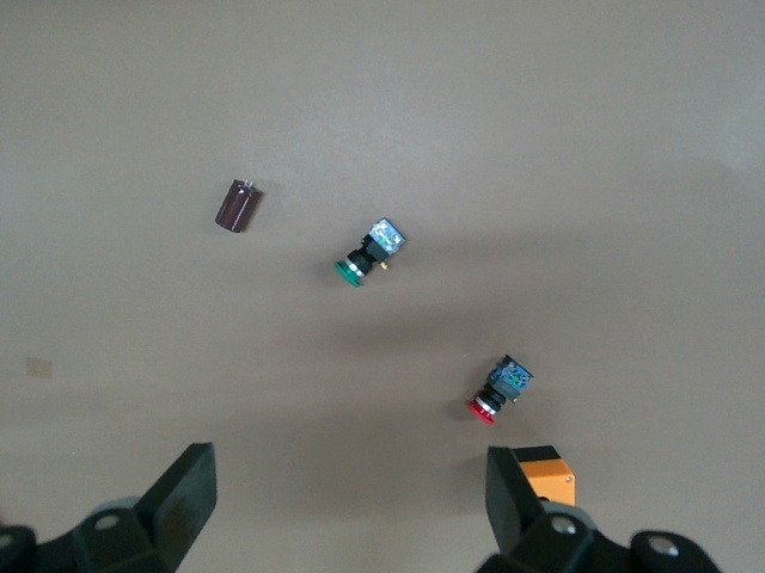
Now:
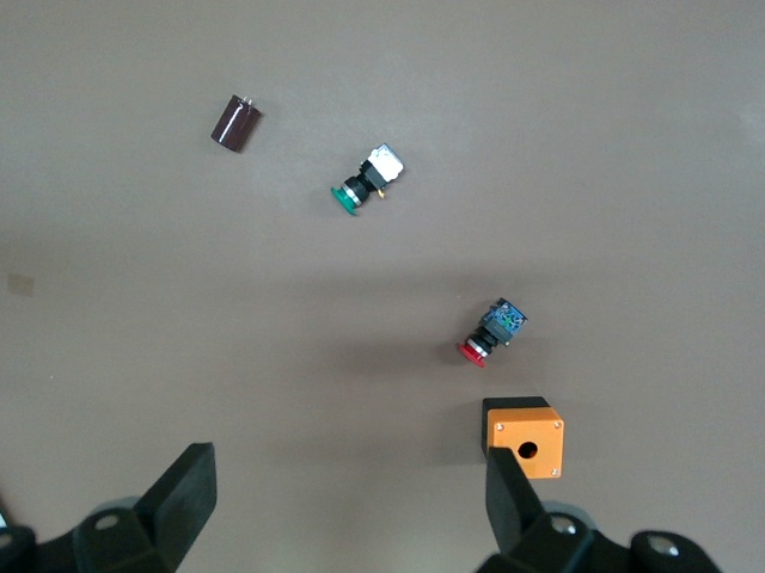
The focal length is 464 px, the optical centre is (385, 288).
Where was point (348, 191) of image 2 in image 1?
[351, 265]
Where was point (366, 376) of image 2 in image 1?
[379, 436]
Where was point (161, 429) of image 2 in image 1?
hidden
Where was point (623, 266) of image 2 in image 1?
[624, 317]
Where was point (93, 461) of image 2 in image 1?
hidden
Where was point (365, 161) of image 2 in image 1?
[366, 236]
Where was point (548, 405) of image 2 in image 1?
[558, 456]
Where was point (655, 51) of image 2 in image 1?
[644, 111]
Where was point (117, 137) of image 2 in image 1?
[124, 224]
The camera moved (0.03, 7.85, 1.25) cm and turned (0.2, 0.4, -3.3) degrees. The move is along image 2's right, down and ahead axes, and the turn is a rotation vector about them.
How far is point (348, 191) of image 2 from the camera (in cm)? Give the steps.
In image 1: (351, 265)
Lens distortion: small
With the camera's turn undone = (351, 265) rotated by (-0.2, -0.4, 3.3) degrees = (349, 265)
Shift in y = 265 − 191 = 74 px
Pixels from centre = 265 − 288 = -23 px
Depth = (focal length × move down − pixels from centre × move ahead) ÷ shift = (464 × 7.85 − (-23) × 1.25) ÷ 74 = (3642.4 − (-28.75)) ÷ 74 = 3671.15 ÷ 74 = 49.6 cm
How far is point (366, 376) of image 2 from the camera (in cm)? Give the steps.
In image 1: (379, 436)
Lens distortion: small
With the camera's turn undone = (379, 436) rotated by (-0.2, -0.4, 3.3) degrees = (367, 437)
Shift in y = 437 − 376 = 61 px
Pixels from centre = 437 − 288 = 149 px
Depth = (focal length × move down − pixels from centre × move ahead) ÷ shift = (464 × 7.85 − 149 × 1.25) ÷ 61 = (3642.4 − 186.25) ÷ 61 = 3456.15 ÷ 61 = 56.7 cm
